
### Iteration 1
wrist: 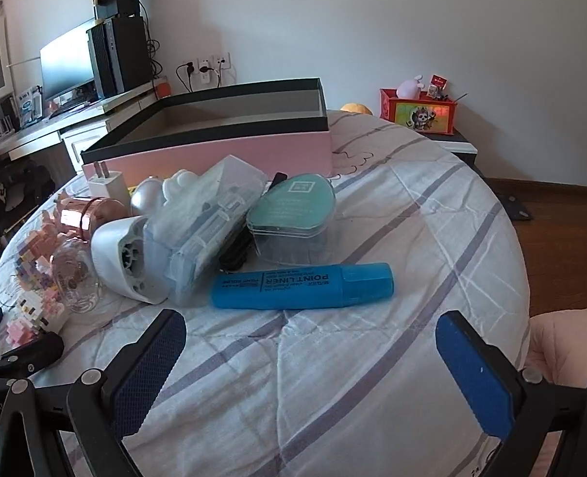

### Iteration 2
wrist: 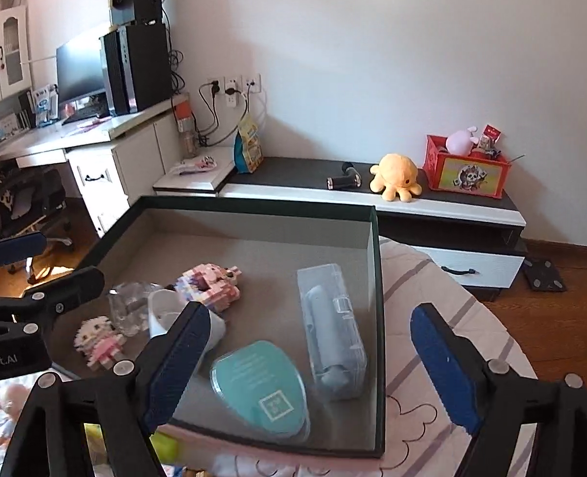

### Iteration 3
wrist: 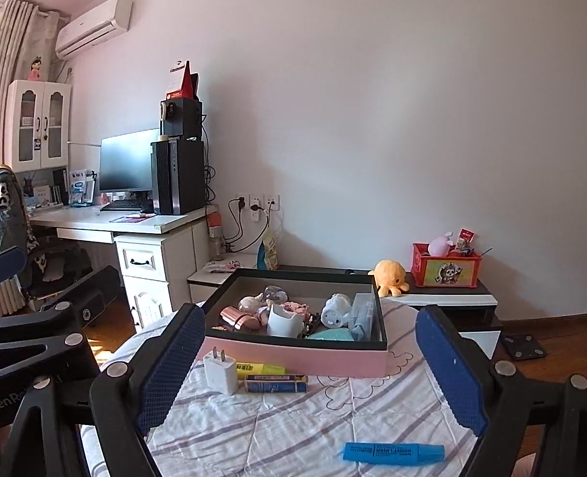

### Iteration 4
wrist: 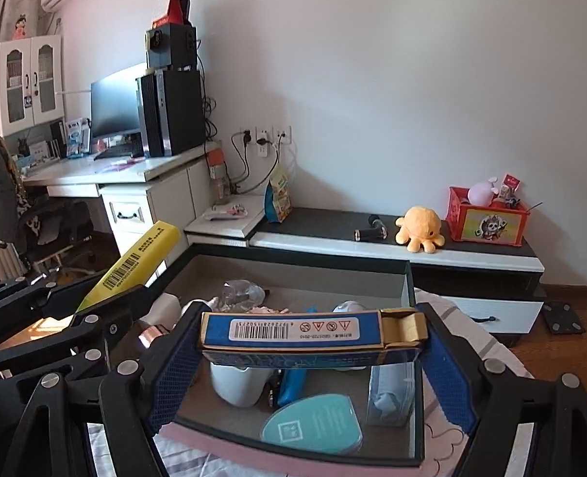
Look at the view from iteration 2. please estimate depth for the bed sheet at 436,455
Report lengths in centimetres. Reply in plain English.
It's 14.8 cm away.
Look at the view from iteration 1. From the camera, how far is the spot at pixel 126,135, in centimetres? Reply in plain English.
I'd say 36.0 cm.
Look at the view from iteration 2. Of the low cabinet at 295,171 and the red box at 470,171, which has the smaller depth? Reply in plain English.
That would be the red box.
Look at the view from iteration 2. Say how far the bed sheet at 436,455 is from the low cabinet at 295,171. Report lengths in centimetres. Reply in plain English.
It comes to 115.6 cm.
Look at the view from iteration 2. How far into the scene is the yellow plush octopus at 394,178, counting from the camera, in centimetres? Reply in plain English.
Roughly 99.5 cm from the viewpoint.
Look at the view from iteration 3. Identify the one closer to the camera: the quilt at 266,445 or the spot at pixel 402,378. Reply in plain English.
The closer one is the quilt at 266,445.
